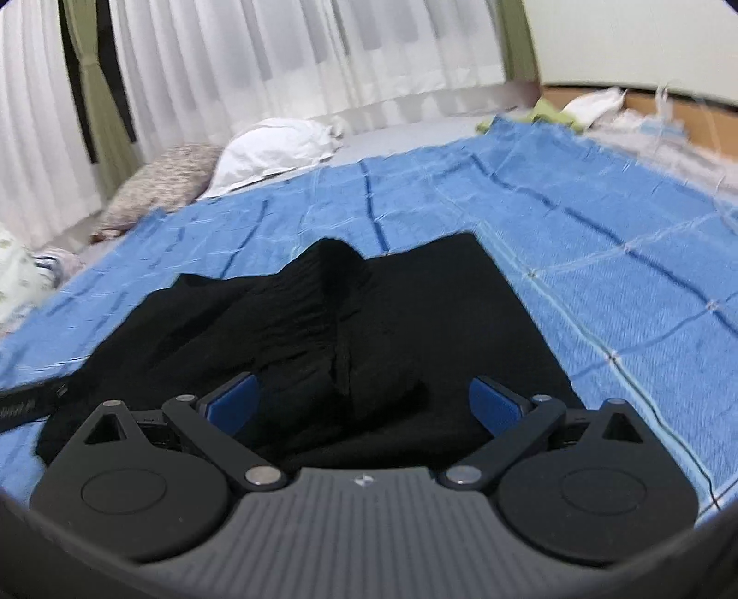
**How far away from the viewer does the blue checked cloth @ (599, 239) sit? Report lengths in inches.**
10.4 in

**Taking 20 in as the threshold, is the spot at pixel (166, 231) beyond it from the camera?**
yes

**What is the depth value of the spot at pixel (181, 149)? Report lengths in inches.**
50.4 in

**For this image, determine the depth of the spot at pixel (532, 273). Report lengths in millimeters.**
252 mm

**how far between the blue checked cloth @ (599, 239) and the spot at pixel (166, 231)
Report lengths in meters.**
0.807 m

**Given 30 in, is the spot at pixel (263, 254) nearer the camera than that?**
yes

